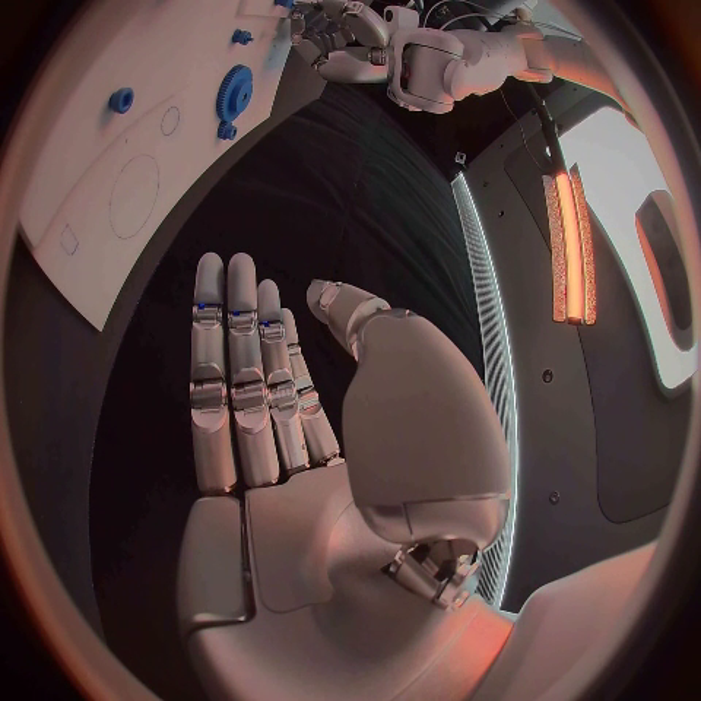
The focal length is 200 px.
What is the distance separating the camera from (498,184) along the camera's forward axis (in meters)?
1.571

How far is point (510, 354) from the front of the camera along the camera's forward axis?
53.36 inches

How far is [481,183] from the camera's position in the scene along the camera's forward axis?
1862 mm

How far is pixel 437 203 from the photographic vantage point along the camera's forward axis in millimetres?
1736

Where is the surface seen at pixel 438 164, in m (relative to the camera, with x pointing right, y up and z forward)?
(1.408, 2.236, 2.247)

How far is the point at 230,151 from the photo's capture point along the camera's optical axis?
7.98 inches

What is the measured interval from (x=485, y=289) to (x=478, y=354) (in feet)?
1.987

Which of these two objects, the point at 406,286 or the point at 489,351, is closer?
the point at 406,286

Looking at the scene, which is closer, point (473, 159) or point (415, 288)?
point (415, 288)

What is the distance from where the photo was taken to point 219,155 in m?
0.185

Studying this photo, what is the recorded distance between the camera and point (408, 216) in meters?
1.254

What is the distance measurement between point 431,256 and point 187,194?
4.945 feet

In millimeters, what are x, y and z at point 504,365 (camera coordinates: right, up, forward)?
(1414, -117, 1398)

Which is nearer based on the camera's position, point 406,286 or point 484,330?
point 406,286

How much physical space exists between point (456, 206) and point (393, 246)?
6.978ft

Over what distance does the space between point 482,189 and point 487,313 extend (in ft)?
4.651

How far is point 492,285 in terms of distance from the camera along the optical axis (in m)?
1.645
